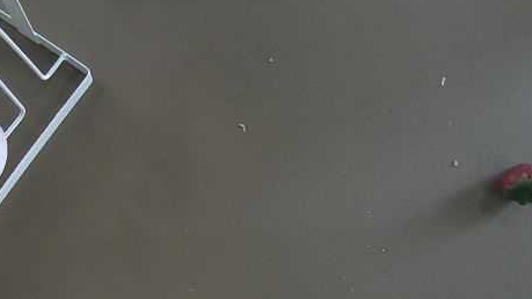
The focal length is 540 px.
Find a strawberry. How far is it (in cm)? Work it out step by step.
Location: (524, 182)
Edges: (523, 163), (523, 204)
Apparent size = 204 - 163 = 41 px
Actual size ≈ 3.2 cm
Depth = focal length · actual size / apparent size = 540 · 3.2 / 41 = 42.1 cm
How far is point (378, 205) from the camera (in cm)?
43.4
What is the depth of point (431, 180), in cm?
43.9
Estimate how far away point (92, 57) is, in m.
0.441
